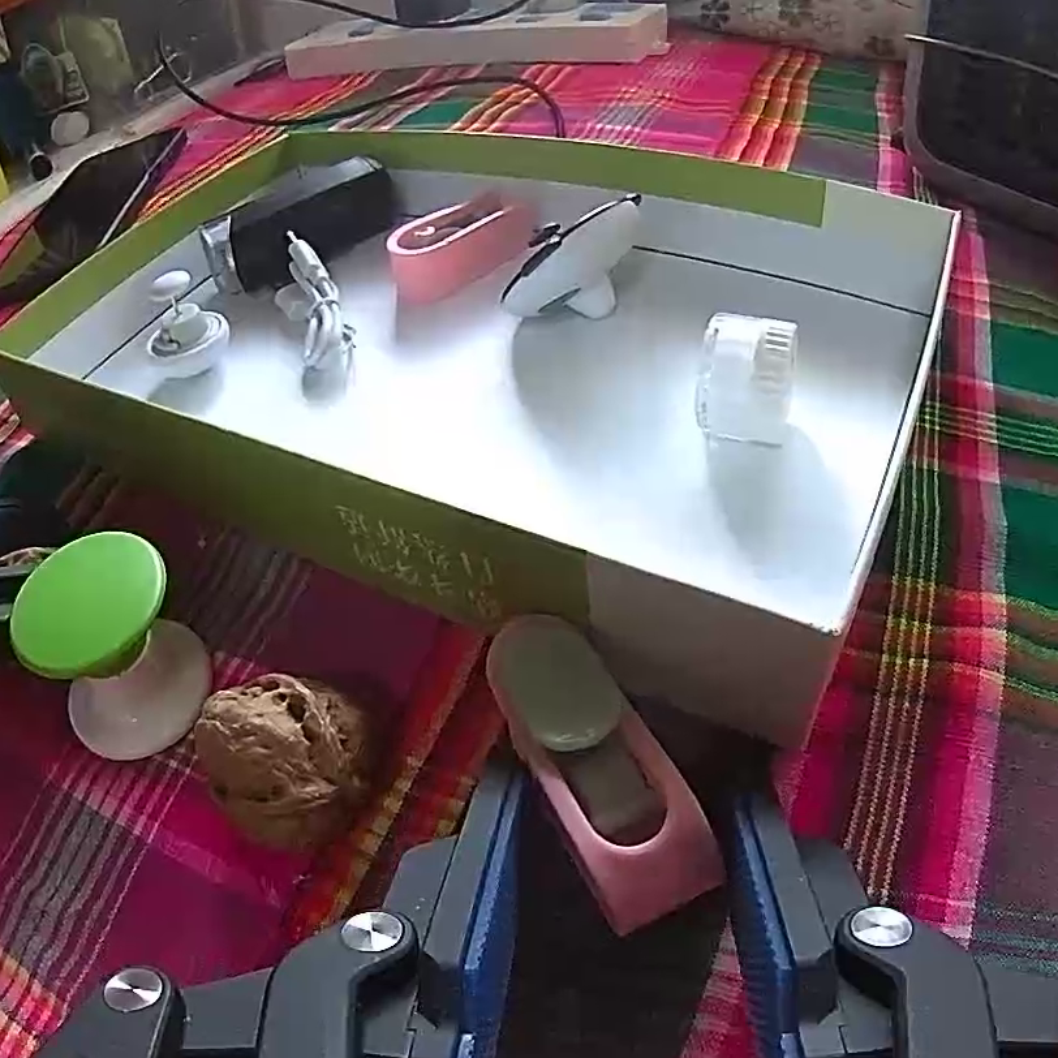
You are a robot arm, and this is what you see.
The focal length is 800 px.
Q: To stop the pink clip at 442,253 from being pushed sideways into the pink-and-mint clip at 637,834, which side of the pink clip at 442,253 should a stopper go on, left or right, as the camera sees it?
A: right
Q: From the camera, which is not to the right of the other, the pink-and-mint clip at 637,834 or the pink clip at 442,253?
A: the pink clip
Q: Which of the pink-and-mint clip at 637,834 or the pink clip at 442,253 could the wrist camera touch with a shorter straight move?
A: the pink-and-mint clip
